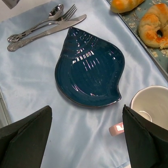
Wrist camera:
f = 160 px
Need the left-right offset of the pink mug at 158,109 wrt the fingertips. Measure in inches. 4.9 in to the right
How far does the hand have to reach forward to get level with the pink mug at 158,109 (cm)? About 7.8 cm
